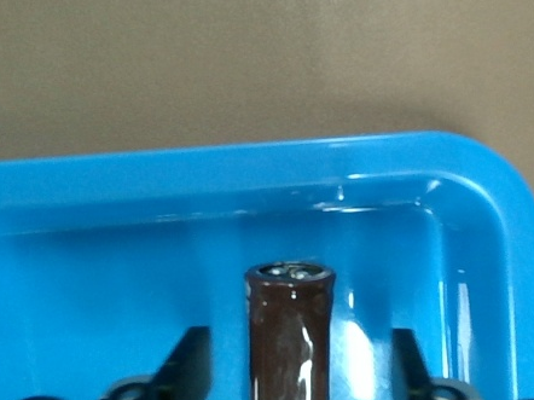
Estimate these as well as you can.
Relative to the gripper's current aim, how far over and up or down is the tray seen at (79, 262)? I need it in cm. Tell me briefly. Roughly 7.6 centimeters to the left and 3.7 centimeters up.
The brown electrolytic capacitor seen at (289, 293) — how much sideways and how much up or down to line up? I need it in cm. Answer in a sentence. Adjust 0.2 centimeters to the left and 3.3 centimeters up.
